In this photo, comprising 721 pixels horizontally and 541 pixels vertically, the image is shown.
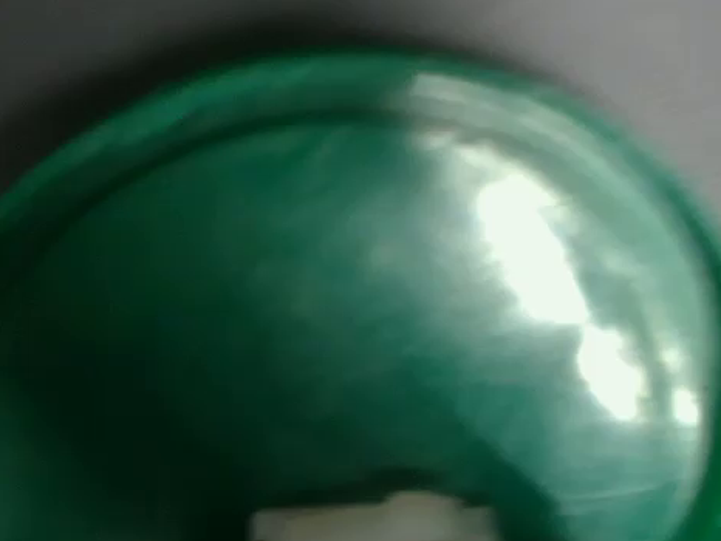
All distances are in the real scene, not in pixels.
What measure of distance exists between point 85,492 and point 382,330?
0.04 meters

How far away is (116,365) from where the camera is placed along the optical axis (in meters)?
0.10

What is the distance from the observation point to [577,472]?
0.10m

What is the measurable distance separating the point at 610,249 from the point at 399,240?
0.02 meters

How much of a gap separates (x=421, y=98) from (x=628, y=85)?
22mm

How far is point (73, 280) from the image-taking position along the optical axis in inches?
3.61

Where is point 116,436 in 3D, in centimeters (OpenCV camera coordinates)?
(-2.6, 1.8, 9.9)

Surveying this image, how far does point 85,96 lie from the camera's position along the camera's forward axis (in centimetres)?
8.8

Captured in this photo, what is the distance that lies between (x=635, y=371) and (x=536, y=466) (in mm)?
15

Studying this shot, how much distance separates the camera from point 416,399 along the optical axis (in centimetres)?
9.8

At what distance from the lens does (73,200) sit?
3.48 inches

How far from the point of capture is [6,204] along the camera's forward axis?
0.09 m

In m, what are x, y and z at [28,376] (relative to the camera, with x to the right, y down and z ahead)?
(-0.033, 0.011, 0.095)

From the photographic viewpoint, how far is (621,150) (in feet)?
0.30
